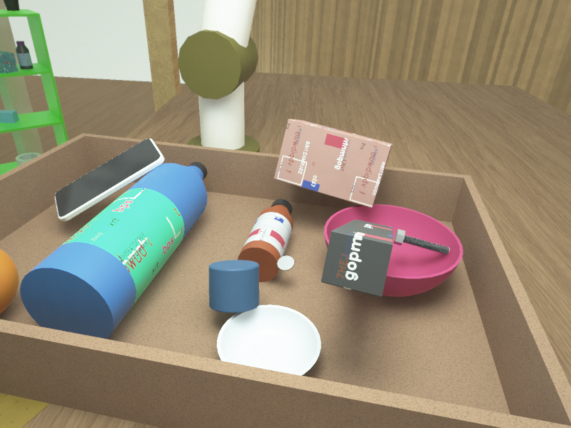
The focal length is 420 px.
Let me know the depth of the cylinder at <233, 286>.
Around 38.3 centimetres

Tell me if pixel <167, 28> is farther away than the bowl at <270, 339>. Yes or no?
Yes

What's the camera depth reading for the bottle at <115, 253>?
Around 38.3 centimetres

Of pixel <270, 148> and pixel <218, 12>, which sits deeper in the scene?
Pixel <270, 148>

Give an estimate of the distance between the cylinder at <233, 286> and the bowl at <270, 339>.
Around 6.4 centimetres

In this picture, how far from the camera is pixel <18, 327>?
Around 30.8 centimetres

